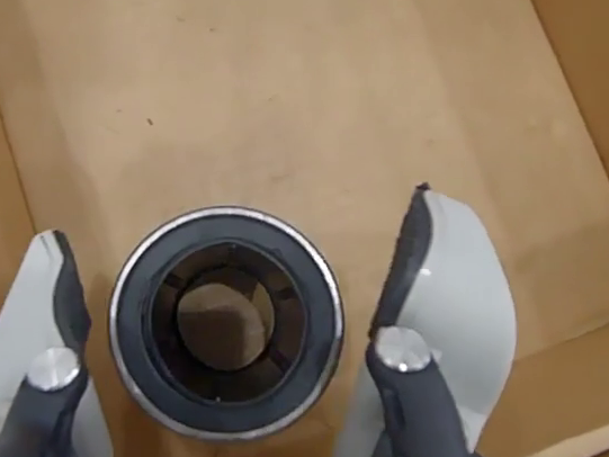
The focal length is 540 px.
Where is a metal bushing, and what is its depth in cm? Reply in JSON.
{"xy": [224, 306], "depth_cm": 18.1}
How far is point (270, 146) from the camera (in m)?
0.19
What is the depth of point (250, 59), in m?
0.19
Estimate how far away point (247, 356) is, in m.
0.18
